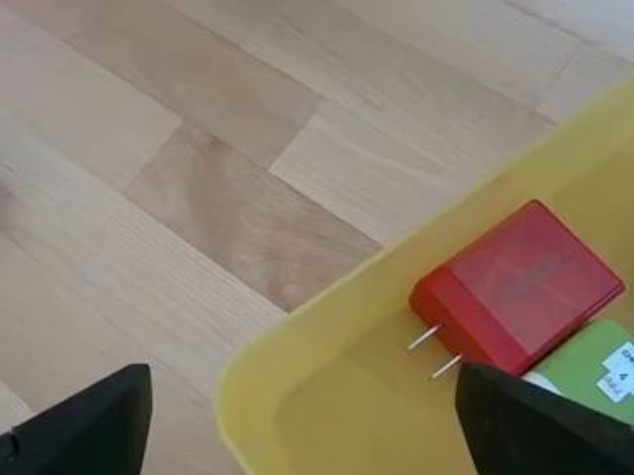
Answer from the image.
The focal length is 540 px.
Query: How far apart are the fingertips and the yellow tray at pixel (396, 355) in mm? Answer in JSON.
Result: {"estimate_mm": 109}
